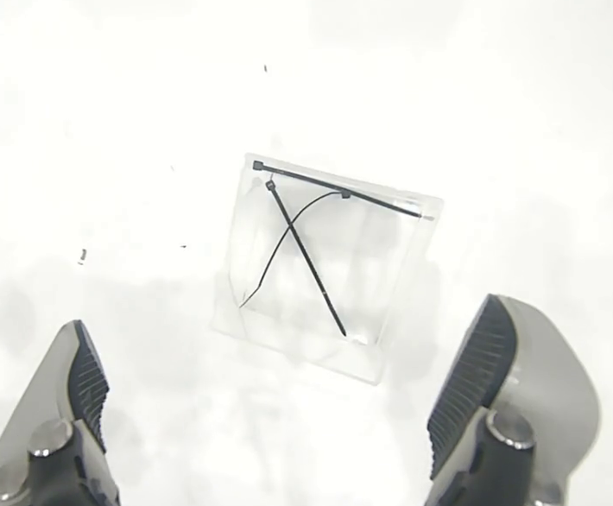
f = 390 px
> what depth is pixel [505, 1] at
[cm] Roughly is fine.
The camera is 20 cm from pixel [505, 1].
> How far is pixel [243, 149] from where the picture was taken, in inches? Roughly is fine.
The depth is 9 in.
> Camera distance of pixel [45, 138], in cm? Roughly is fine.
Pixel [45, 138] sits about 25 cm away.
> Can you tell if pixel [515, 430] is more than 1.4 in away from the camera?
Yes.
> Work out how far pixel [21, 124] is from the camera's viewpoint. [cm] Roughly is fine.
I'd estimate 25 cm.
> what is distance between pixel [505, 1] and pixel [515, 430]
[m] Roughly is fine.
It comes to 0.20 m.
